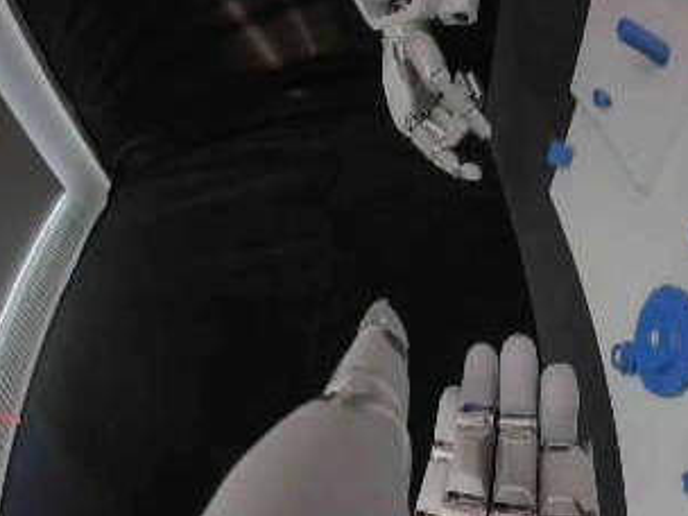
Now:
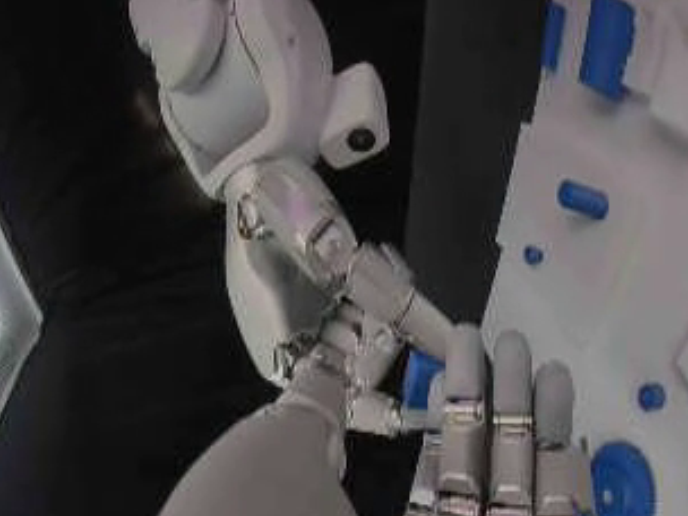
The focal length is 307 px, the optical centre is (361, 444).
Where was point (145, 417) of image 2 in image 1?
[214, 265]
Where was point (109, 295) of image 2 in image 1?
[176, 158]
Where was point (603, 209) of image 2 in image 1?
[665, 57]
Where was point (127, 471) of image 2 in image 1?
[195, 314]
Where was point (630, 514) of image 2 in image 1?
[678, 362]
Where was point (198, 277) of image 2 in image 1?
[267, 135]
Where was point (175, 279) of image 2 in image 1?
[243, 138]
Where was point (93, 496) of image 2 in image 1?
[162, 339]
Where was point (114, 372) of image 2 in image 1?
[182, 227]
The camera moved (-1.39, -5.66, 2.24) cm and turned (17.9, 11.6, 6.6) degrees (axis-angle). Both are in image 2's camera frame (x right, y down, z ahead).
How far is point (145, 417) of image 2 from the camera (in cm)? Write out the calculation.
Match in image 1: (214, 265)
Lens distortion: too large to triangulate
Estimated depth ~ 77.4 cm
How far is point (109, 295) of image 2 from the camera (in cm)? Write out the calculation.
Match in image 1: (176, 158)
Lens distortion: too large to triangulate
Estimated depth ~ 107.3 cm
